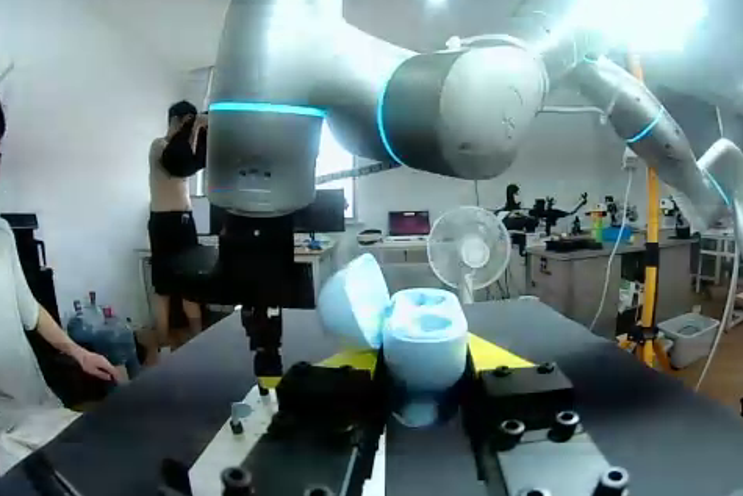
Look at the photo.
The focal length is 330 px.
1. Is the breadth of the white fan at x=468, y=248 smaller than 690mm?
Yes.
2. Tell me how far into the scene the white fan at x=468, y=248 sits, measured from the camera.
That's 1.143m.
